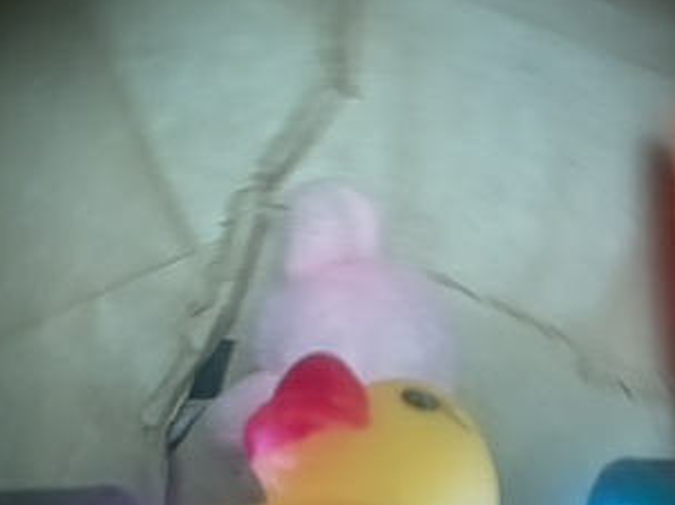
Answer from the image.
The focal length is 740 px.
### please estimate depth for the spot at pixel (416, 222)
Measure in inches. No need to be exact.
Approx. 6 in

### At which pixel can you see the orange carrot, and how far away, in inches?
No orange carrot in this image

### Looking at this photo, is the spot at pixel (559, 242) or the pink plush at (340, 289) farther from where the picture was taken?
The spot at pixel (559, 242)

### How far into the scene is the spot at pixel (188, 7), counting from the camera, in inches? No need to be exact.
Approx. 7 in

